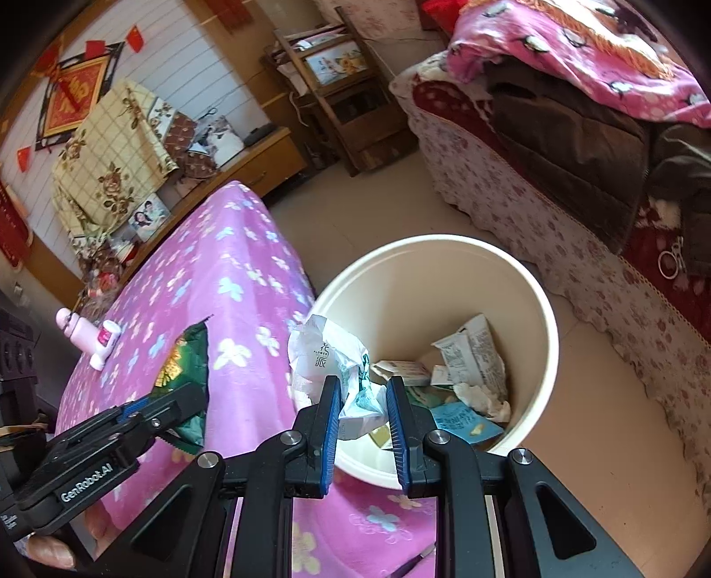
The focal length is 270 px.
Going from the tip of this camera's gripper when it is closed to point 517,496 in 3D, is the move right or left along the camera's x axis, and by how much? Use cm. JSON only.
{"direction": "right", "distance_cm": 4.0}

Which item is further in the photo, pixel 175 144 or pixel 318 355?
pixel 175 144

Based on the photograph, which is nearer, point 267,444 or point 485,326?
point 267,444

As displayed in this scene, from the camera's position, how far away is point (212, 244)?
387 mm

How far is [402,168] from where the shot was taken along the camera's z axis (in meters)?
1.155

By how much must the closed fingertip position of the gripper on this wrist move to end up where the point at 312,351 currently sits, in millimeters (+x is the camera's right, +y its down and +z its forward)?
(-23, -19, 1)

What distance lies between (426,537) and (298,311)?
15.05 inches

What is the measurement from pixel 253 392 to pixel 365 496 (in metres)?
0.162

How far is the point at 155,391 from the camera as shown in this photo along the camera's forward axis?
13.3cm

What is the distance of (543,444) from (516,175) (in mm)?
515

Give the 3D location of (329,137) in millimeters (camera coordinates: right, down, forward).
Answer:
(-142, -887, 1153)

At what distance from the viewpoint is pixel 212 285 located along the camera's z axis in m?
0.300

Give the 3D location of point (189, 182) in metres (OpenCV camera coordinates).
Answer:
(-1.038, -0.819, 1.298)

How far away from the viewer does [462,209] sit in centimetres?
76.4

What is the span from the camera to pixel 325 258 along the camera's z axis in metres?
0.996

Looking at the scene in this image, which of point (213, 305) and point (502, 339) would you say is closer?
point (213, 305)

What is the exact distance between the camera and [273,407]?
21.2cm

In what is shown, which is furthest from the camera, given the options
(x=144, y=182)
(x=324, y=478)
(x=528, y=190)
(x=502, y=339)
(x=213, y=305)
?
(x=144, y=182)

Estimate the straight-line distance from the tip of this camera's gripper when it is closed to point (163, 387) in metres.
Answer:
0.121

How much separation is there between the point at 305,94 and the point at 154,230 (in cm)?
114.8

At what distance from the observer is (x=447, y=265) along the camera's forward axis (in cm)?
31.2

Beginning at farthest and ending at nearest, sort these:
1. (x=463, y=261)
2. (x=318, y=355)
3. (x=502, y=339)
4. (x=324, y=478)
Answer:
(x=502, y=339)
(x=463, y=261)
(x=318, y=355)
(x=324, y=478)

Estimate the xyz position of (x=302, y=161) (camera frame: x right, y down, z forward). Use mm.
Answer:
(-302, -835, 1297)

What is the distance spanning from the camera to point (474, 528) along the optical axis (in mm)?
41

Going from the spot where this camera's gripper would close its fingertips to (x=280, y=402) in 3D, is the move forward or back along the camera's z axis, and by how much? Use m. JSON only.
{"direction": "forward", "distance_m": 0.101}

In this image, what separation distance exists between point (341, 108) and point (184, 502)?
1.528 meters

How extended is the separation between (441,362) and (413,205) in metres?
0.723
